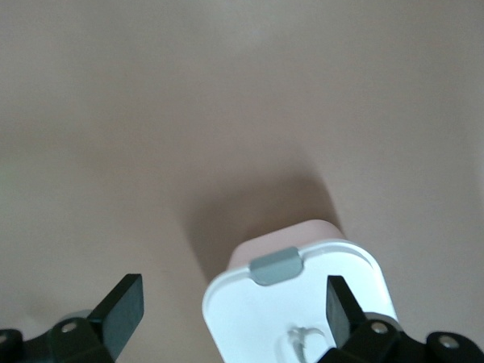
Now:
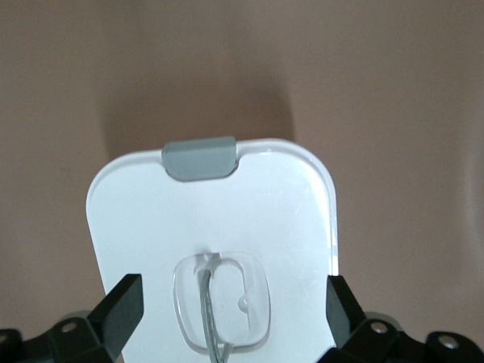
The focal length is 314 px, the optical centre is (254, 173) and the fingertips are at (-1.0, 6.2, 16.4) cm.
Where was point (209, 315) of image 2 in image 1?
out of view
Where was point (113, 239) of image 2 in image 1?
[228, 335]
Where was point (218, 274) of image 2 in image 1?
[307, 342]
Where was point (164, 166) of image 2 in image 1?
[253, 279]
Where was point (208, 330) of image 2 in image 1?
out of view
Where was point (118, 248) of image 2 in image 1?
[233, 340]
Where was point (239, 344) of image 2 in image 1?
out of view
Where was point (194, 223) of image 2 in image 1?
[281, 311]
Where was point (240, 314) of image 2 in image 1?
out of view
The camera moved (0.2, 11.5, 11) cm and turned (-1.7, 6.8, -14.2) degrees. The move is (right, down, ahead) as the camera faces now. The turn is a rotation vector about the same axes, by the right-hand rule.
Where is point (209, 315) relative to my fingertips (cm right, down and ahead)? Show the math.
Match in image 1: out of view, so can't triangulate
Estimated depth: about 31.4 cm
Right of the camera = (x - centre x) * depth / focal length = (209 - 254) * 31.4 / 314 = -4.5 cm
Down from the camera = (y - centre y) * depth / focal length = (315 - 173) * 31.4 / 314 = 14.2 cm
Offset = (right, down, depth) - fingertips = (-4.5, 14.2, 31.4) - (-1.0, 6.2, 16.4) = (-3.5, 8.0, 15.0) cm
Would the fingertips close on that exact spot? no
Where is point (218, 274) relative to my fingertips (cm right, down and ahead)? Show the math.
Match in image 1: (307, 342)
Lens distortion: small
Without the rotation = (307, 342) rotated by (1.7, -6.8, 14.2) degrees = (228, 333)
Disparity in y = 333 - 274 = 59 px
Pixels from centre = 333 - 173 = 160 px
Depth = (focal length * move down - pixels from centre * move ahead) / disparity = (314 * 11.5 - 160 * 11) / 59 = (3611 - 1760) / 59 = 1851 / 59 = 31.4 cm
Right of the camera = (x - centre x) * depth / focal length = (218 - 254) * 31.4 / 314 = -3.6 cm
Down from the camera = (y - centre y) * depth / focal length = (274 - 173) * 31.4 / 314 = 10.1 cm
Offset = (right, down, depth) - fingertips = (-3.6, 10.1, 31.4) - (-1.0, 6.2, 16.4) = (-2.6, 3.9, 15.0) cm
Would the fingertips close on that exact spot? no
